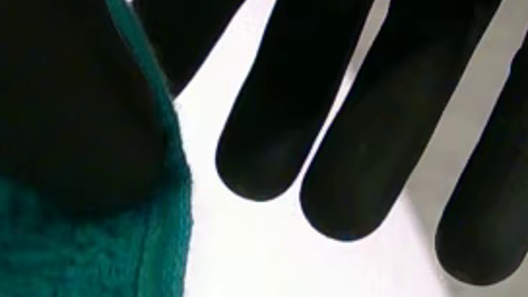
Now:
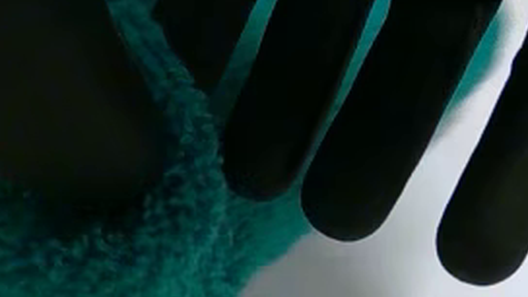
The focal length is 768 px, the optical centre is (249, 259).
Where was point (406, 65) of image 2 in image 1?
moved
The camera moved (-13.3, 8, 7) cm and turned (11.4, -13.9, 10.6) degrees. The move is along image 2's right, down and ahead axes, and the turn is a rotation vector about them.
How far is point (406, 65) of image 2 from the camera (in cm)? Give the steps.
Match in image 1: it moved, so can't triangulate
Depth by eye ~ 12.8 cm
